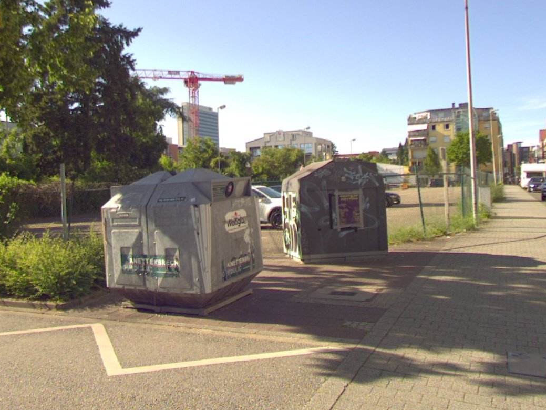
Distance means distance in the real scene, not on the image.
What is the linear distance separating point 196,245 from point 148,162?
4093 cm

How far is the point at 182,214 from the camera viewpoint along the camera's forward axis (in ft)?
18.6

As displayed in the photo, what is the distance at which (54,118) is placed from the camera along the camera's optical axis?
36801 millimetres

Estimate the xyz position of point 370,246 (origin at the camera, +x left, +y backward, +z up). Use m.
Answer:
(-1.69, -9.70, -0.70)

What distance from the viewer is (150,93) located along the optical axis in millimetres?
60069

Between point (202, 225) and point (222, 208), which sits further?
point (222, 208)

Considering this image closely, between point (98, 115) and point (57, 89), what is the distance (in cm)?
3150

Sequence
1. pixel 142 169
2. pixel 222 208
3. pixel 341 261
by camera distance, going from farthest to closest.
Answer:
1. pixel 142 169
2. pixel 341 261
3. pixel 222 208

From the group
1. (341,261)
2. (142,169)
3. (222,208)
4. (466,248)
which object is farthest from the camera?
(142,169)

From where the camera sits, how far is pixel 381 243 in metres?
9.69

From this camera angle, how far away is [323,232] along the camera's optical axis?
9.48 meters

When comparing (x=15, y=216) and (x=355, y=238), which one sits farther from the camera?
(x=15, y=216)

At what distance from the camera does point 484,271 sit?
858 centimetres

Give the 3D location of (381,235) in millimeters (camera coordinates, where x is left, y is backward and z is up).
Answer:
(-1887, -9732, -508)

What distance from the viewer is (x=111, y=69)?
3927 cm

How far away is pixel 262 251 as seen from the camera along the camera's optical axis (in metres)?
6.86

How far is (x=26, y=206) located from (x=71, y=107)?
92.6ft

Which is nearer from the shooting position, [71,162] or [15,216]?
[15,216]

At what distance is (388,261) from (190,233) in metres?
5.01

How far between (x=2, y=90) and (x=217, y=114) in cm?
5016

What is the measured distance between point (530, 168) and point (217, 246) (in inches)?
2550

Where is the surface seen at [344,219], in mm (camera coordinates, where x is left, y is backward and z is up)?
(-1244, -9601, -246)

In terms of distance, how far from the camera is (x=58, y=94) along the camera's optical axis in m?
9.52
